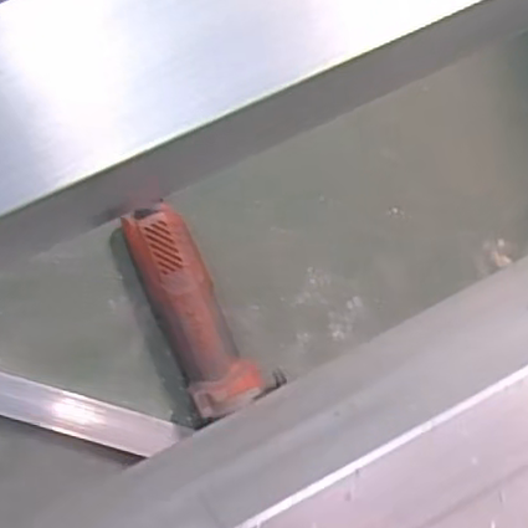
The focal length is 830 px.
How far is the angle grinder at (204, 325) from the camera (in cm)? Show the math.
Edges: (141, 209), (246, 405)
Actual span ≈ 22.1 cm
Apparent span = √((246 - 141)² + (405 - 209)²) = 222 px
Depth = focal length · actual span / apparent span = 830 · 22.1 / 222 = 82.6 cm
